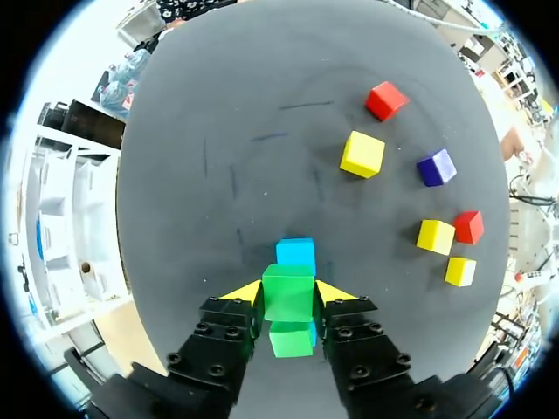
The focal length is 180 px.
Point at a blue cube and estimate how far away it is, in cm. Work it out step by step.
Pixel: (297, 251)
Edges: (276, 256), (314, 256)
Apparent size = 314 - 276 = 38 px
True size ≈ 3.1 cm
Distance from the camera = focal length * true size / apparent size = 180 * 3.1 / 38 = 14.7 cm
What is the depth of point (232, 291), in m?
0.180
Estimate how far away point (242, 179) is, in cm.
18.0
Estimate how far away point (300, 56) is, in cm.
17.5
